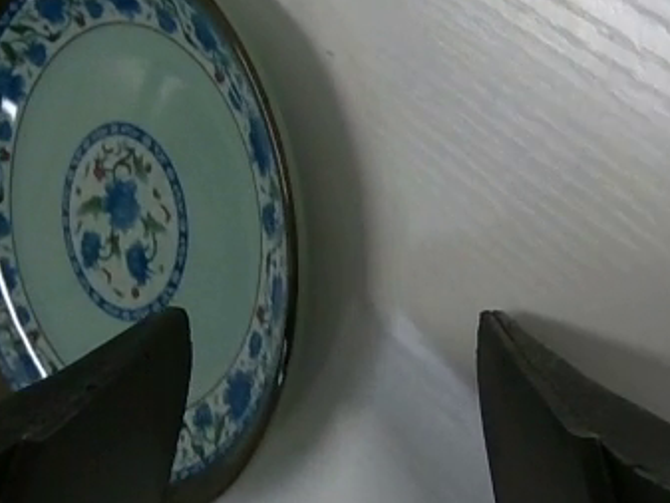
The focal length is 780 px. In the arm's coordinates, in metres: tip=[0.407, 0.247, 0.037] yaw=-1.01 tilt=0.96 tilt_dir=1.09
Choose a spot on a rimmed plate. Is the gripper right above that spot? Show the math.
Rimmed plate: at (112, 183)
Where the gripper would land: (390, 310)
Error right in the picture ≈ -0.088 m
Error up in the picture ≈ 0.026 m
Picture right, in the arm's axes = (cos(yaw), sin(yaw)) = (cos(-1.01), sin(-1.01)) = (0.532, -0.847)
Picture up, in the arm's axes = (-sin(yaw), cos(yaw)) = (0.847, 0.532)
Move = error right × picture right + error up × picture up = -0.088 × (0.532, -0.847) + 0.026 × (0.847, 0.532) = (-0.025, 0.088) m
New position = tip + move = (0.407, 0.247) + (-0.025, 0.088) = (0.382, 0.335) m
Distance to move = √((-0.025)² + 0.088²) = 0.091 m
Lined up (within 0.02 m)? 0.091 ≥ 0.02, so no
